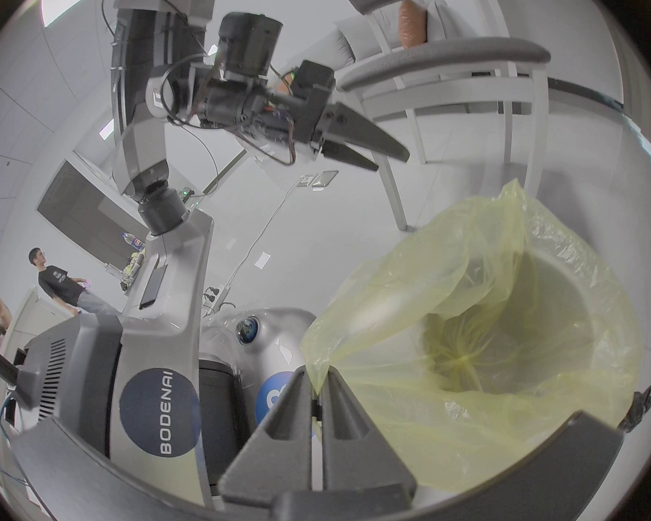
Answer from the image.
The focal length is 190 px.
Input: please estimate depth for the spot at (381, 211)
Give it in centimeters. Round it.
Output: ~68 cm
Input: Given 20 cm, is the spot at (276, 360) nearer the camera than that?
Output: no
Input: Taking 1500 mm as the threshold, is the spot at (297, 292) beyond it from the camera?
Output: no
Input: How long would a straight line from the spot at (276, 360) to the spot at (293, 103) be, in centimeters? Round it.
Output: ~30 cm
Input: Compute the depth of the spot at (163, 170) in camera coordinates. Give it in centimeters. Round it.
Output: ~25 cm
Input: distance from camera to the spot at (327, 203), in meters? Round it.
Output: ~0.88 m
